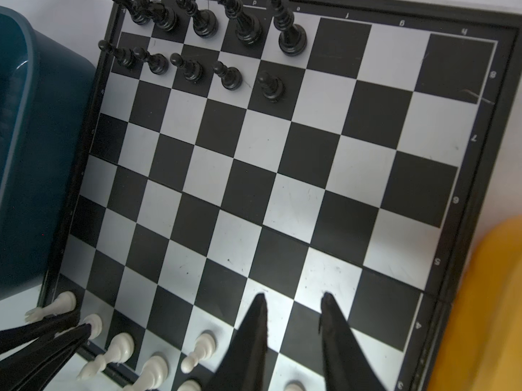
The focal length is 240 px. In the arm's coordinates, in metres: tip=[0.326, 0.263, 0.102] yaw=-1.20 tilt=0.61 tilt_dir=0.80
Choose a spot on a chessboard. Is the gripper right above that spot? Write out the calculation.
Chessboard: at (234, 194)
Where the gripper would land: (317, 259)
Offset right in the picture ≈ -0.061 m
Offset up in the picture ≈ 0.040 m
Picture right, in the arm's axes = (cos(yaw), sin(yaw)) = (cos(-1.20), sin(-1.20)) = (0.362, -0.932)
Picture up, in the arm's axes = (-sin(yaw), cos(yaw)) = (0.932, 0.362)
Move = offset right × picture right + offset up × picture up = -0.061 × (0.362, -0.932) + 0.040 × (0.932, 0.362) = (0.015, 0.071) m
Goal = tip + move = (0.326, 0.263) + (0.015, 0.071) = (0.341, 0.334) m
Distance to move = √(0.015² + 0.071²) = 0.073 m
Lined up (within 0.02 m)? 0.073 ≥ 0.02, so no
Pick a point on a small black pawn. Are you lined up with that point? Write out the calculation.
Small black pawn: at (232, 78)
Where the gripper would land: (317, 259)
Offset right in the picture ≈ -0.058 m
Offset up in the picture ≈ 0.118 m
Picture right, in the arm's axes = (cos(yaw), sin(yaw)) = (cos(-1.20), sin(-1.20)) = (0.362, -0.932)
Picture up, in the arm's axes = (-sin(yaw), cos(yaw)) = (0.932, 0.362)
Move = offset right × picture right + offset up × picture up = -0.058 × (0.362, -0.932) + 0.118 × (0.932, 0.362) = (0.089, 0.097) m
Goal = tip + move = (0.326, 0.263) + (0.089, 0.097) = (0.415, 0.360) m
Distance to move = √(0.089² + 0.097²) = 0.132 m
Lined up (within 0.02 m)? 0.132 ≥ 0.02, so no
